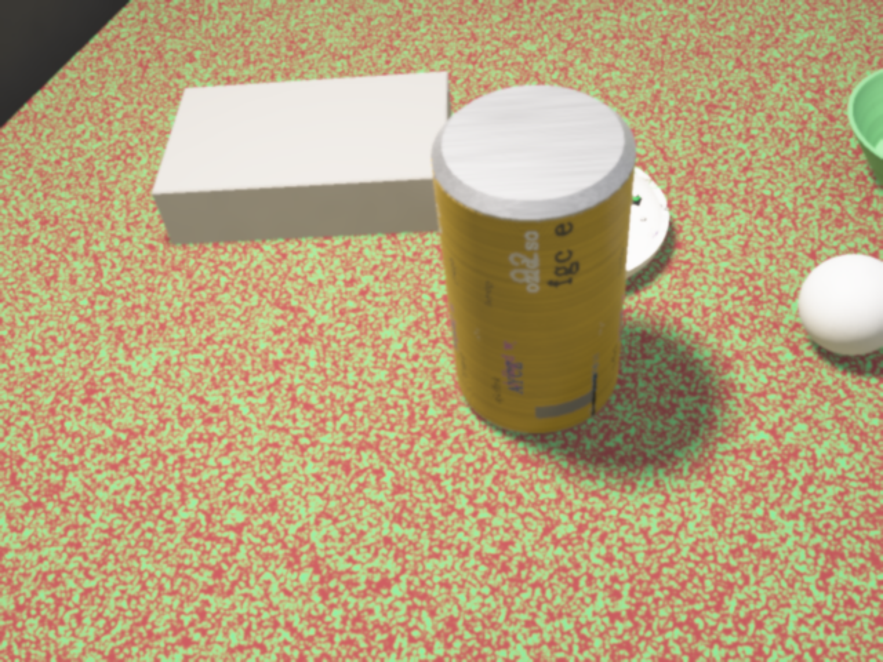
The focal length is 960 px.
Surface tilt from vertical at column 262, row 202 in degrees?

0°.

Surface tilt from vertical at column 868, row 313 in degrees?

38°.

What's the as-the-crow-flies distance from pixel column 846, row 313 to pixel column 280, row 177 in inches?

10 in.

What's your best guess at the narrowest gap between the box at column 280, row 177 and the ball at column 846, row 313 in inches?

6 in.

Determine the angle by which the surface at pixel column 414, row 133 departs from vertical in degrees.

90°.

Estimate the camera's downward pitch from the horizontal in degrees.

49°.

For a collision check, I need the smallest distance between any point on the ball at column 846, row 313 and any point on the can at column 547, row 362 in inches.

3 in.

